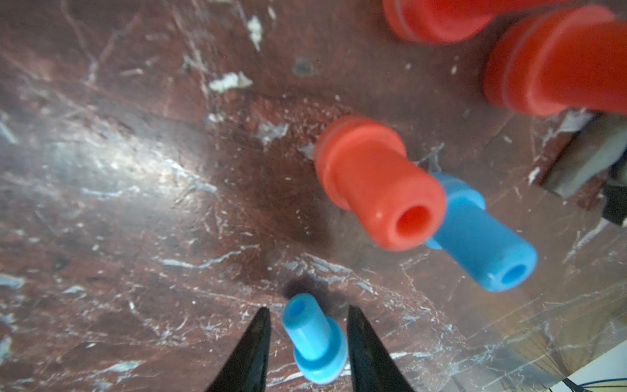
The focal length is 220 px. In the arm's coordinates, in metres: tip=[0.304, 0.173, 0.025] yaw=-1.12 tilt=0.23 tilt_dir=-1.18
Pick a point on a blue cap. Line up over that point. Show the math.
Blue cap: pixel (316, 335)
Going straight down, the gripper lands at: (309, 316)
Gap right in the image ≈ 0.003 m
Gap up in the image ≈ -0.008 m
Image right, in the arm's axes = (cos(yaw), sin(yaw)) = (cos(-1.12), sin(-1.12)) = (0.436, -0.900)
Image up, in the arm's axes = (-sin(yaw), cos(yaw)) = (0.900, 0.436)
Move = gap right × image right + gap up × image up = 0.003 × (0.436, -0.900) + (-0.008) × (0.900, 0.436) = (-0.006, -0.006) m
New position = tip + move = (0.304, 0.173) + (-0.006, -0.006) = (0.298, 0.167) m
Distance to move = √((-0.006)² + (-0.006)²) = 0.008 m
Lined up already (within 0.02 m)? 0.008 < 0.02, so yes
